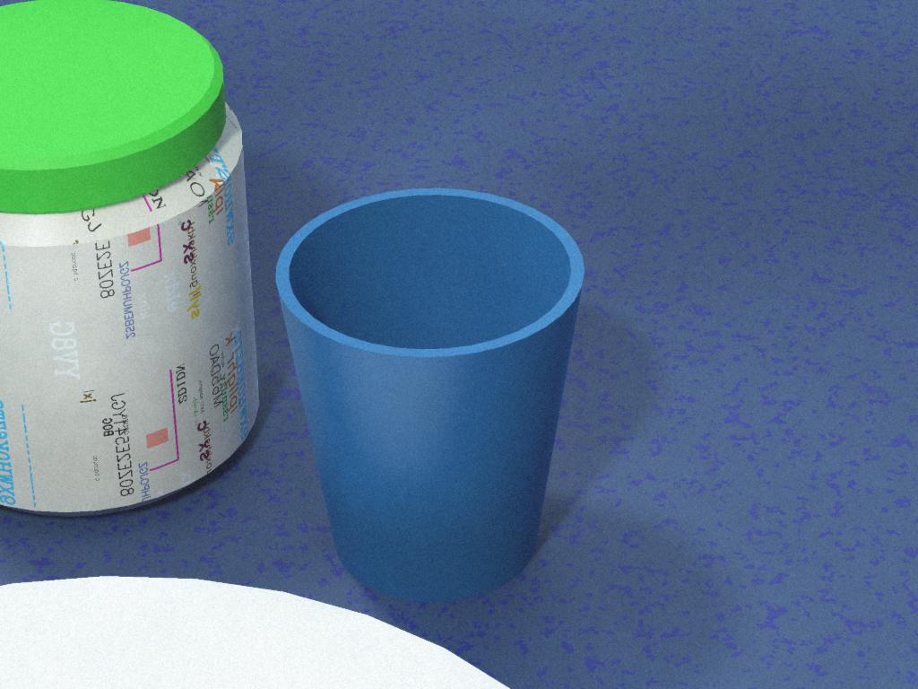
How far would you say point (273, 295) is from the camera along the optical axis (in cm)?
76.7

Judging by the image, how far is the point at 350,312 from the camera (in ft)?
2.187

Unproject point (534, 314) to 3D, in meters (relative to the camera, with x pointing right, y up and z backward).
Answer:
(0.018, 0.007, -0.661)

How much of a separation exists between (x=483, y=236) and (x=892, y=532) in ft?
0.401

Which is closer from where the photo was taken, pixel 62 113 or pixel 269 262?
pixel 62 113

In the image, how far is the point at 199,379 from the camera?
26.57 inches

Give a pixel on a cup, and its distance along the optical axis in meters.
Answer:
(432, 419), 0.619 meters

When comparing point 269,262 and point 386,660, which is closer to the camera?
point 386,660

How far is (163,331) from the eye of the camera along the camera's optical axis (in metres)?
0.660

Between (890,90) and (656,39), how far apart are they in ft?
0.252

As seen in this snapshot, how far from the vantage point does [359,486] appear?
2.101ft

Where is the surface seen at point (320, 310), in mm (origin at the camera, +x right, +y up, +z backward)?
(-32, 8, -657)

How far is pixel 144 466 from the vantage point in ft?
2.221

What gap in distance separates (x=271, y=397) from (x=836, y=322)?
0.502 ft

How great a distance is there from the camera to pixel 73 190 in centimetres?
63.3

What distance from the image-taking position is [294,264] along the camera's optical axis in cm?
64.1

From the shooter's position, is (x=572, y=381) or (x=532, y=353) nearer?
(x=532, y=353)
